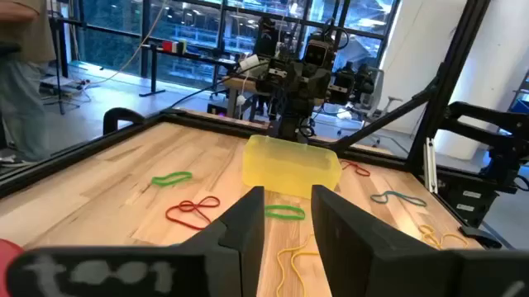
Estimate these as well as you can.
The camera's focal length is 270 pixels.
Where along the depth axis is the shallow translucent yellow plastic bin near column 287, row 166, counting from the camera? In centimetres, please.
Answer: about 48.5 cm
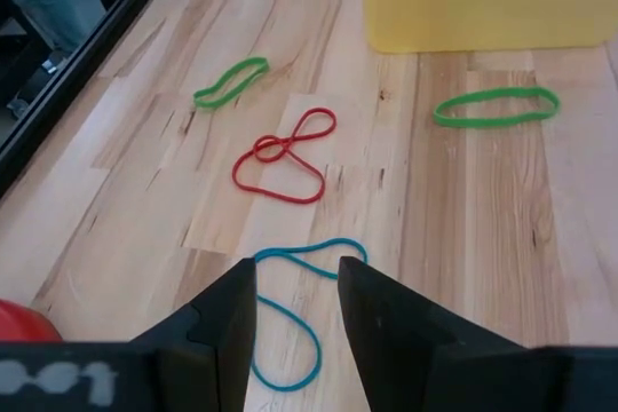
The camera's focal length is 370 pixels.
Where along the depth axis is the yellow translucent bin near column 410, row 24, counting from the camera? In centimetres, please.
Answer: about 27.9 cm
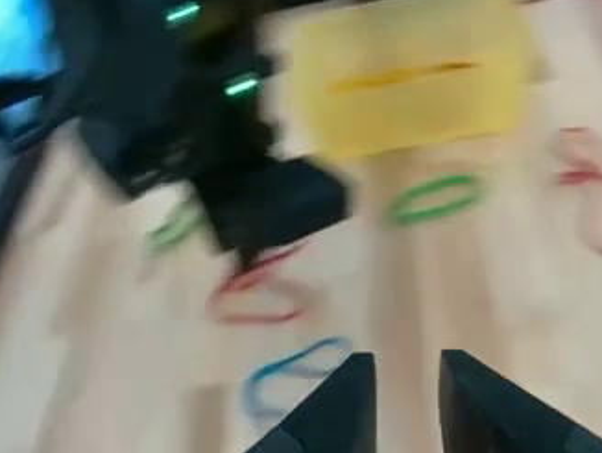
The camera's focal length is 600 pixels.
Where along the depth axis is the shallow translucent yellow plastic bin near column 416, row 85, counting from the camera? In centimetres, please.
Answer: about 44.6 cm
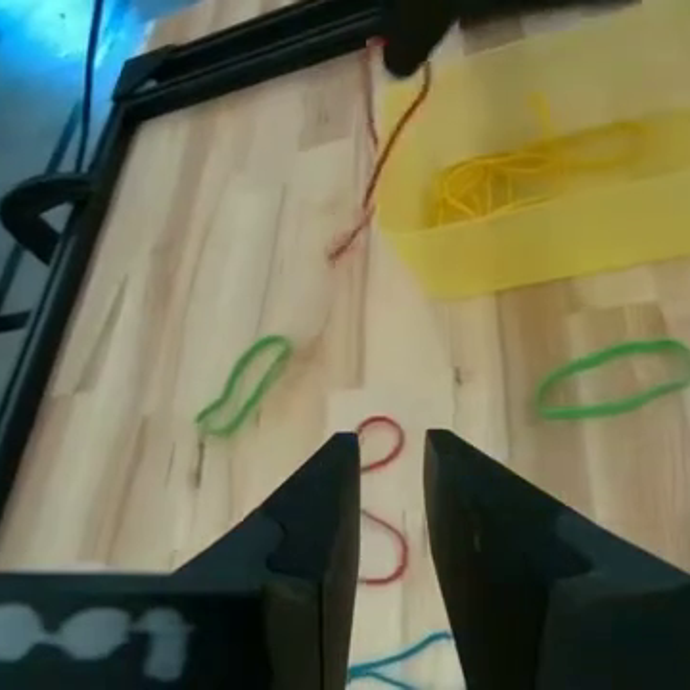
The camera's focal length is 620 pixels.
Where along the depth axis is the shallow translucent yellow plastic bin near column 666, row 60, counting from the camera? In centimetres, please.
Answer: about 34.0 cm
